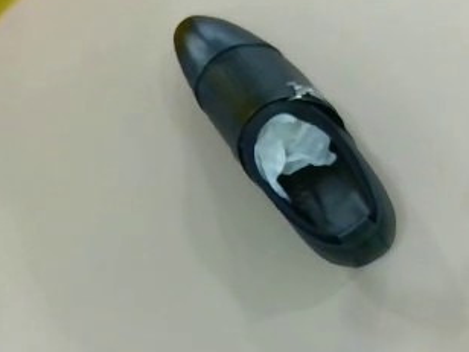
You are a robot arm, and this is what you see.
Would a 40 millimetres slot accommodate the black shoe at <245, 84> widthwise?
No
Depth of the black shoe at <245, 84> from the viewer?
423 millimetres
